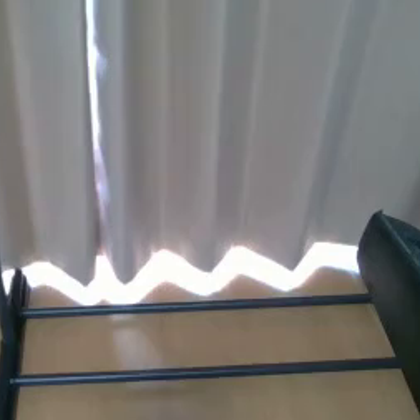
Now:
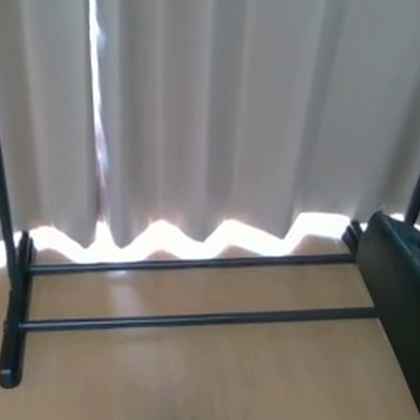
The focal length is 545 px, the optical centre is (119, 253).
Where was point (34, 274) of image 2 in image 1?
[27, 320]
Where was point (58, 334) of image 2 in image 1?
[54, 391]
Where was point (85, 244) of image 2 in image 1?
[84, 281]
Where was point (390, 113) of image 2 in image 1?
[418, 143]
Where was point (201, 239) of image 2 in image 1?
[208, 270]
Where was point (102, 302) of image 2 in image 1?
[102, 353]
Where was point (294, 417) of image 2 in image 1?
out of view
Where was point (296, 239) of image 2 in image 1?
[309, 270]
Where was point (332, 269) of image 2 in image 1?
[352, 311]
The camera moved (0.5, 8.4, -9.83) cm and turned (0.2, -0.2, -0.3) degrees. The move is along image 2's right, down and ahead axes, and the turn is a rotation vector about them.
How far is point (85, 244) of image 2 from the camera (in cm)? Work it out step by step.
Same point in image 1: (84, 281)
Lens distortion: small
With the camera's turn undone = (84, 281) rotated by (-0.2, 0.2, 0.3) degrees = (86, 283)
Disparity in y = 283 − 244 = 39 px
Pixels from centre = 283 − 253 = 30 px
Depth = (focal length × move down − pixels from centre × move ahead) / disparity = (545 × 8.4 − 30 × (-9.83)) / 39 = (4578 − (-294.9)) / 39 = 4872.9 / 39 = 124.9 cm
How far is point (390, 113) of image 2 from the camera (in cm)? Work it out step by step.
Same point in image 1: (418, 143)
Lens distortion: small
With the camera's turn undone = (418, 143) rotated by (-0.2, 0.2, 0.3) degrees = (421, 146)
Disparity in y = 146 − 113 = 33 px
Pixels from centre = 146 − 253 = -107 px
Depth = (focal length × move down − pixels from centre × move ahead) / disparity = (545 × 8.4 − (-107) × (-9.83)) / 33 = (4578 − 1051.81) / 33 = 3526.19 / 33 = 106.9 cm
